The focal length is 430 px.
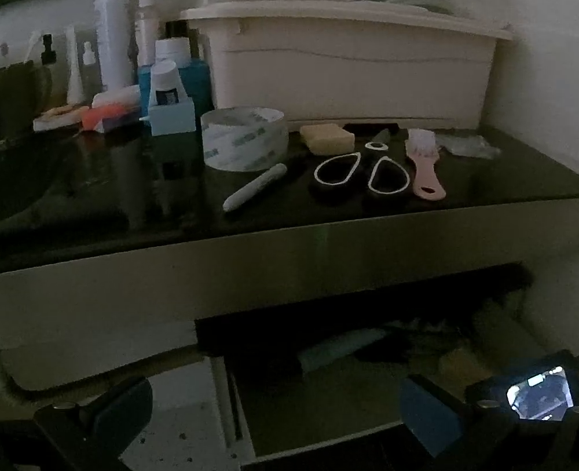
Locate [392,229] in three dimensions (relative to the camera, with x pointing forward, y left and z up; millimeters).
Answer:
(324, -79, 5)

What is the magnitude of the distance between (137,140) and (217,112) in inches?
4.90

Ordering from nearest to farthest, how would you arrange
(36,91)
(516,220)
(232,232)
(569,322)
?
(232,232) < (516,220) < (569,322) < (36,91)

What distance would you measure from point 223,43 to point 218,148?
130 mm

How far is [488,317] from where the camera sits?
0.567m

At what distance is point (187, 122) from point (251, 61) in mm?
111

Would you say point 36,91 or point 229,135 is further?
point 36,91

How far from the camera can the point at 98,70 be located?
60.6cm

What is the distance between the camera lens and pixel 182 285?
0.295 meters

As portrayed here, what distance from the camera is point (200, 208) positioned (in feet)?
1.050

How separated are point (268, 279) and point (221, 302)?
3.8 centimetres

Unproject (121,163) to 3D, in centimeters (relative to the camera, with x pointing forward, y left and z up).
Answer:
(41.3, 17.0, 7.7)

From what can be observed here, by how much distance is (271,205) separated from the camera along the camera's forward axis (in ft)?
1.060

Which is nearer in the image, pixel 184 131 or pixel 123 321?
pixel 123 321

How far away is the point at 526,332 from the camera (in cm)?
53.7

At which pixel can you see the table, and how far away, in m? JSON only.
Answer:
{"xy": [394, 247], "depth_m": 0.332}

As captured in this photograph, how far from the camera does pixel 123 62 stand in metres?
0.601

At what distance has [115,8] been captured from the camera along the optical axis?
0.560 metres
